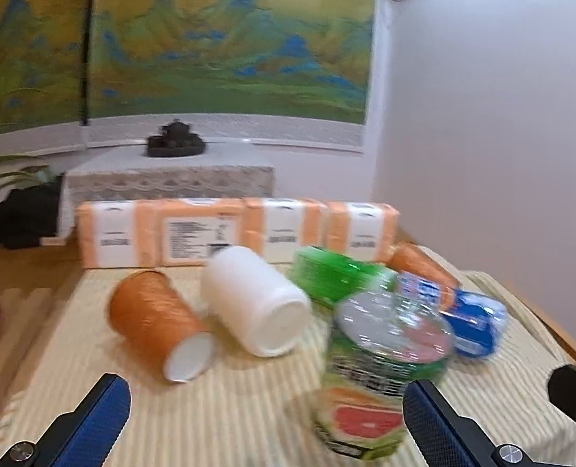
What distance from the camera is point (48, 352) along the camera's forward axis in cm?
26.4

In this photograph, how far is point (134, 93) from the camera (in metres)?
1.557

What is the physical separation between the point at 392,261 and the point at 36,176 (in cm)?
171.8

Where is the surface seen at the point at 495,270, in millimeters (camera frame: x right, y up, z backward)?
(747, -111, -1095)

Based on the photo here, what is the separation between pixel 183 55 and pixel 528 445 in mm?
1867

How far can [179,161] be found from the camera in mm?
1165

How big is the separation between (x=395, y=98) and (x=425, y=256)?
157.2cm

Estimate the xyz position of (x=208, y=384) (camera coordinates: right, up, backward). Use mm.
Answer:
(-66, -124, -265)

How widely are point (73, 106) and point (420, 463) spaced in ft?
6.335

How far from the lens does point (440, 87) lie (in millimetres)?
1360

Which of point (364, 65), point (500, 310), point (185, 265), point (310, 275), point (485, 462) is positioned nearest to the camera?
point (485, 462)

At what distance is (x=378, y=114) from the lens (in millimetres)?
1872

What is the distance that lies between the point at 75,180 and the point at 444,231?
4.693 ft

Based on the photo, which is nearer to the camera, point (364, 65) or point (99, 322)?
point (99, 322)

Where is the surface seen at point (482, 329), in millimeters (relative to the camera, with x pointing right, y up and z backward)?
(191, -87, -293)

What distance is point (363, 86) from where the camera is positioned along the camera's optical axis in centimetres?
179.8

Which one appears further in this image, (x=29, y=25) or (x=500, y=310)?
(x=29, y=25)

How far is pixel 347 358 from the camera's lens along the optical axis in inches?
7.48

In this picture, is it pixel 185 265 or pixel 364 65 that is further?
pixel 364 65

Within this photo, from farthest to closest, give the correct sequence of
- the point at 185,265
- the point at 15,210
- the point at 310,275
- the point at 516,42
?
the point at 15,210, the point at 516,42, the point at 185,265, the point at 310,275

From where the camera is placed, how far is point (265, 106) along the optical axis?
1739mm

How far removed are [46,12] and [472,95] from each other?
2.051 m

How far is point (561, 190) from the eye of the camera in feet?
2.649
